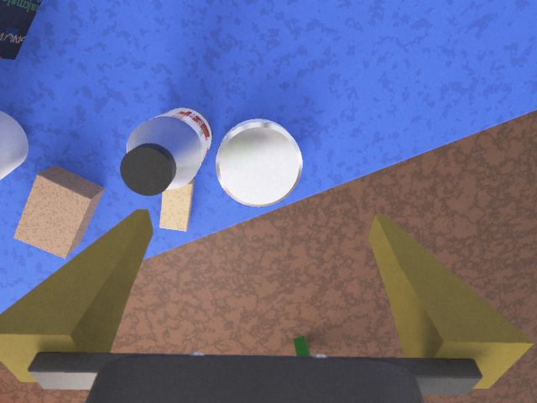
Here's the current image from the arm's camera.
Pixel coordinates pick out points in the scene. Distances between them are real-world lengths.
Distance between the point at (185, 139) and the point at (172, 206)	0.13 metres
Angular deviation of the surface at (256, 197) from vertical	90°
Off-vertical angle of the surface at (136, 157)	90°
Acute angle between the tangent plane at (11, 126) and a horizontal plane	80°
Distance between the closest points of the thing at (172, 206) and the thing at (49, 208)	0.06 metres
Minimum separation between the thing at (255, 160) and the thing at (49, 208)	0.12 metres
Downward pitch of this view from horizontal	69°
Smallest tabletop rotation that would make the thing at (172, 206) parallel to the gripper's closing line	80°
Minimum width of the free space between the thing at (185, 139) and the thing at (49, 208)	0.08 metres
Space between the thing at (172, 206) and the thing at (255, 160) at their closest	0.03 metres
